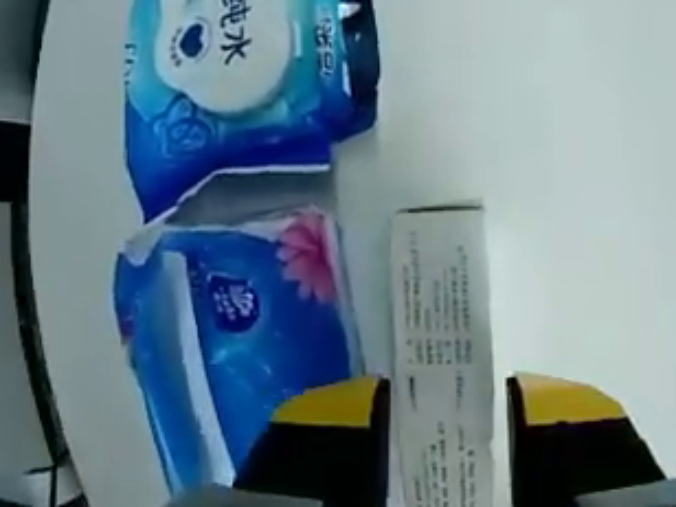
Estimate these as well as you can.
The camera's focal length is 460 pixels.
| the slim white carton at column 442, row 385 depth from viewpoint | 12.6 centimeters. |
| estimated 3D distance, the slim white carton at column 442, row 385 to point column 657, row 286 | 10.6 centimeters. |
| point column 345, row 257 range from camera | 19.7 centimeters. |
| point column 126, row 424 range from camera | 24.0 centimeters. |
| camera-to-point column 159, row 178 distance | 19.2 centimeters. |
| camera-nearest of point column 60, row 187 and point column 657, row 286 | Point column 657, row 286. |
| distance from camera to point column 332, row 325 | 16.6 centimeters. |
